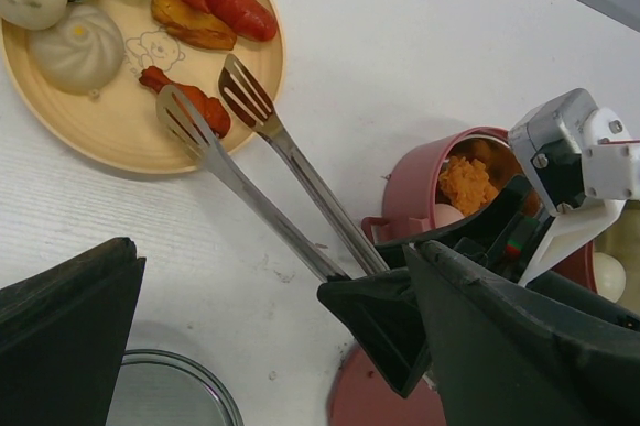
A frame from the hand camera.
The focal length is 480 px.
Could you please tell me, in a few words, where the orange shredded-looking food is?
Inside the pink pot.
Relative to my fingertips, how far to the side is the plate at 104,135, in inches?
5.1 in to the left.
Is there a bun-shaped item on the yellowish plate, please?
Yes, there is a pale bun-shaped item on the plate.
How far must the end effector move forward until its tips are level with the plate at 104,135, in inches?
About 6.4 in.
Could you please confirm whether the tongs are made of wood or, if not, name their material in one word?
Metal.
